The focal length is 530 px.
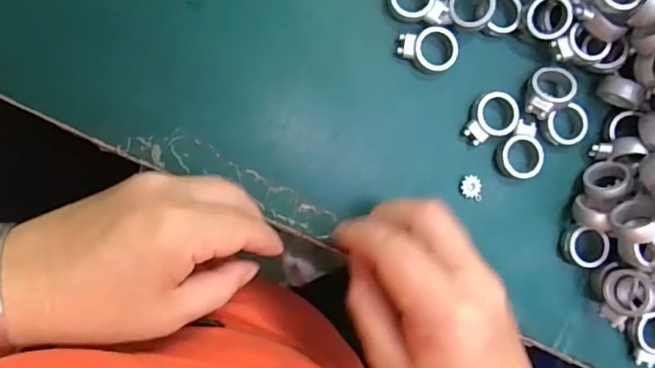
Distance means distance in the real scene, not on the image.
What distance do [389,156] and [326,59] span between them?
6.7 centimetres

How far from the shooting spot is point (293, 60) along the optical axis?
11.60 inches

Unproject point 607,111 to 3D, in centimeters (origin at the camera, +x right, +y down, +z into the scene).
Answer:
(17.3, -4.5, 32.1)

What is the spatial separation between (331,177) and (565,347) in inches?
6.90

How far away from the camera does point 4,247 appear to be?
0.215 m

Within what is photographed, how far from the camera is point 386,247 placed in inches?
9.50

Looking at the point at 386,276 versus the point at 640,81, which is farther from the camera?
the point at 640,81

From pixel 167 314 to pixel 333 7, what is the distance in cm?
18.3

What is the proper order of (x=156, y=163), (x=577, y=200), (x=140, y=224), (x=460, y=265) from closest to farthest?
1. (x=140, y=224)
2. (x=460, y=265)
3. (x=156, y=163)
4. (x=577, y=200)

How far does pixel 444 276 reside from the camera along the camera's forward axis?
23.3 centimetres

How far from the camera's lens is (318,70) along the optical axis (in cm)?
29.8

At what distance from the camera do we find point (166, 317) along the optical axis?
235 mm

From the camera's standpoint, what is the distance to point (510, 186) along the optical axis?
31.2 centimetres

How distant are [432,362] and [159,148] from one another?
0.568 feet

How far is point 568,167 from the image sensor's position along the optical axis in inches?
12.54

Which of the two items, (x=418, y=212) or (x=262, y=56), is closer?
(x=418, y=212)

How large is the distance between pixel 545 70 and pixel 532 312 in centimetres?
14.4

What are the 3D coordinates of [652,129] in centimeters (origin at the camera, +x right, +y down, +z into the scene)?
(18.3, -3.1, 29.4)

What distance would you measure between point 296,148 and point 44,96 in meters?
0.137

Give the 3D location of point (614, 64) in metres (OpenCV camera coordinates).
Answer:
(0.170, -0.071, 0.306)

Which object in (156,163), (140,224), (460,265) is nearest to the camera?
(140,224)

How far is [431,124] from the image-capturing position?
0.306 meters

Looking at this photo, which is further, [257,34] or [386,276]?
[257,34]
